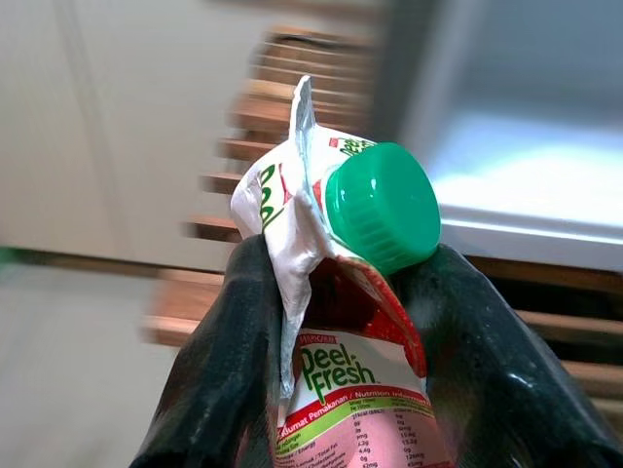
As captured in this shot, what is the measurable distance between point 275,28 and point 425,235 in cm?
55.8

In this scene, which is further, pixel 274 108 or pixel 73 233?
pixel 73 233

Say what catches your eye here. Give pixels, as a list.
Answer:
- juice carton [347,301]

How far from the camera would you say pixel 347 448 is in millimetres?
86

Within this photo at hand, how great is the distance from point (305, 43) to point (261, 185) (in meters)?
0.487

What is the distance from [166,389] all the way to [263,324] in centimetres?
1.8

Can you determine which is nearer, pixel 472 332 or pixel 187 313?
pixel 472 332

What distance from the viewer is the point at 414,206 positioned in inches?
3.13

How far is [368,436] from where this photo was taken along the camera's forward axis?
0.086 meters

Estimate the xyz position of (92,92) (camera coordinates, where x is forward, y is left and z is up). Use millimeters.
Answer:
(654, 364, 232)

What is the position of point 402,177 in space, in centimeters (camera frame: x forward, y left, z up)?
(8.0, -1.9, 1.1)

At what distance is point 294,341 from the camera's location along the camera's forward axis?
0.081 meters

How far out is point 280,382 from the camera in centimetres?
8.1

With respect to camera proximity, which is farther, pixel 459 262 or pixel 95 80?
pixel 95 80

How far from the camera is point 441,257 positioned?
81 mm

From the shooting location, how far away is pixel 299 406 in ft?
0.286

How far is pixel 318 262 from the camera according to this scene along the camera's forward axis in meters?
0.076

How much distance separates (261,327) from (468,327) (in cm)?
3.5
